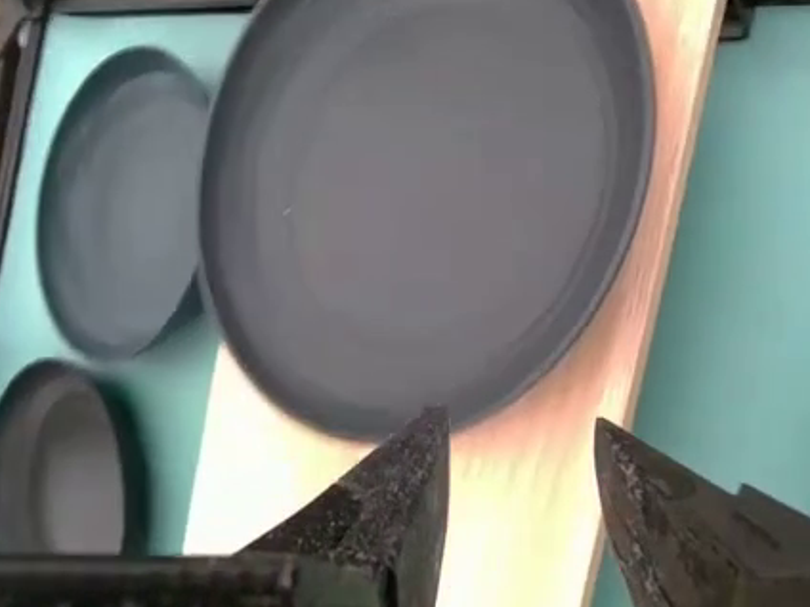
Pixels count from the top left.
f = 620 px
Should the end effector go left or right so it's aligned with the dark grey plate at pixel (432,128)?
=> left
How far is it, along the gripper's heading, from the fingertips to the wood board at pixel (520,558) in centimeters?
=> 7.6cm
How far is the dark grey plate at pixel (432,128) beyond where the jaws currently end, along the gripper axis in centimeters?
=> 15.9cm
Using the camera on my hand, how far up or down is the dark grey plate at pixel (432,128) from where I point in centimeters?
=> up by 4.2cm
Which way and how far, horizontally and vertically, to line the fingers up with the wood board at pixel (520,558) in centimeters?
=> right by 1.3cm / down by 9.6cm
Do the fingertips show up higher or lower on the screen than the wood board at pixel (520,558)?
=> higher
